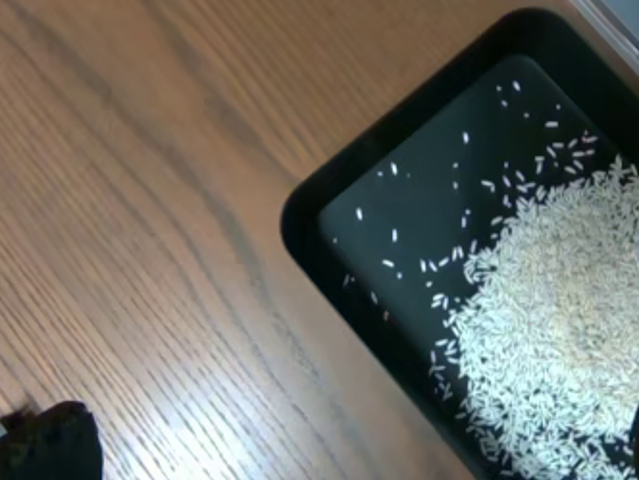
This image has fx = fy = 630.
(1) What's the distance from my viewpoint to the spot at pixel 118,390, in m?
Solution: 0.354
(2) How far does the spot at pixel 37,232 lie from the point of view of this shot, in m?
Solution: 0.368
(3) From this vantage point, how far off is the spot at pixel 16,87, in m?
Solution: 0.378
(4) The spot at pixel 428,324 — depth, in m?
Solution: 0.340
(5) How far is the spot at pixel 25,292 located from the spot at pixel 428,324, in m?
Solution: 0.226
